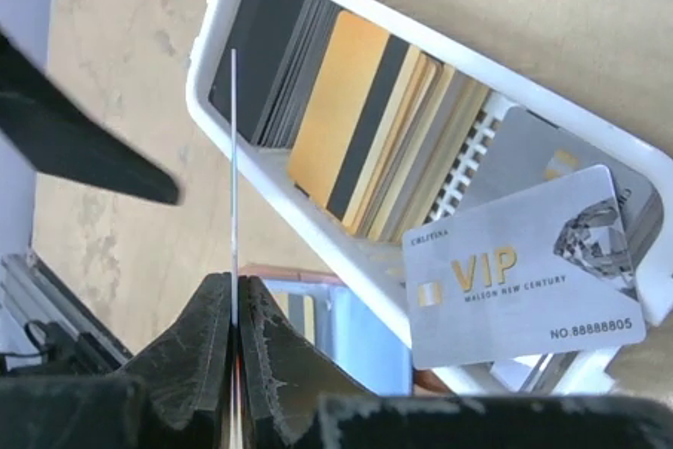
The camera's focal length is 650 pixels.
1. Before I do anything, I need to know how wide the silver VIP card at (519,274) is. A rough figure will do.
The breadth of the silver VIP card at (519,274) is about 0.05 meters.
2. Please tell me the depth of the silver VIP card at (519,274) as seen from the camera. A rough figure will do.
From the viewpoint of this photo, the silver VIP card at (519,274) is 0.21 meters away.
